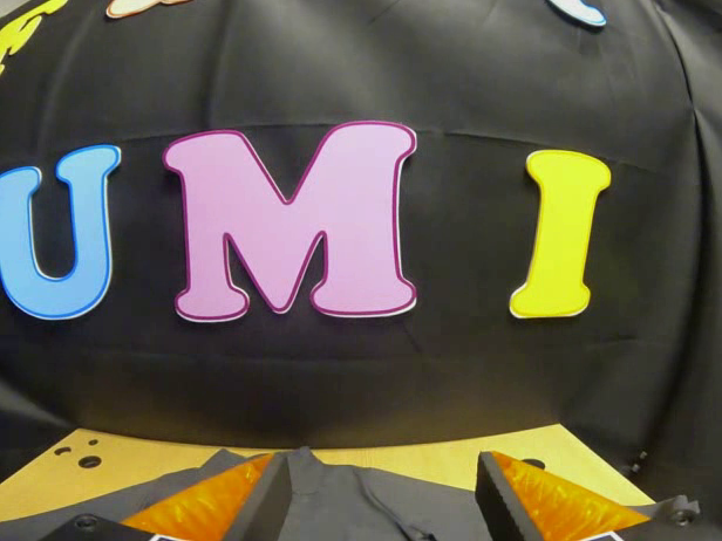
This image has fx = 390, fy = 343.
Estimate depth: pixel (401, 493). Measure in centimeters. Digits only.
47.7

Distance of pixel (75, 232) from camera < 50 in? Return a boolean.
True

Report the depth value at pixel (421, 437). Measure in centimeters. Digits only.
64.9

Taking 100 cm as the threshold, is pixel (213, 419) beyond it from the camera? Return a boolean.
False

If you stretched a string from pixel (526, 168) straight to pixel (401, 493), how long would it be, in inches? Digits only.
24.3

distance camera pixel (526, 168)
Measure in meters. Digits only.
0.544

